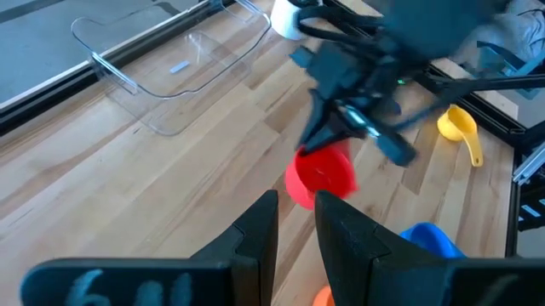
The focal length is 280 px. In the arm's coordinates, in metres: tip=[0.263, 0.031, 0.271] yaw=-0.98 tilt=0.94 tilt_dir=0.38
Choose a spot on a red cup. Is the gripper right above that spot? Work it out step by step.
Red cup: pixel (322, 175)
Going straight down, the gripper lands at: (219, 288)
Offset right in the image ≈ 0.093 m
Offset up in the image ≈ 0.110 m
Image right, in the arm's axes = (cos(yaw), sin(yaw)) = (cos(-0.98), sin(-0.98)) = (0.557, -0.830)
Image up, in the arm's axes = (-sin(yaw), cos(yaw)) = (0.830, 0.557)
Move = offset right × image right + offset up × image up = 0.093 × (0.557, -0.830) + 0.110 × (0.830, 0.557) = (0.143, -0.016) m
Target = tip + move = (0.263, 0.031) + (0.143, -0.016) = (0.406, 0.015) m
Distance to move = √(0.143² + (-0.016)²) = 0.144 m
Lined up (within 0.02 m)? 0.144 ≥ 0.02, so no
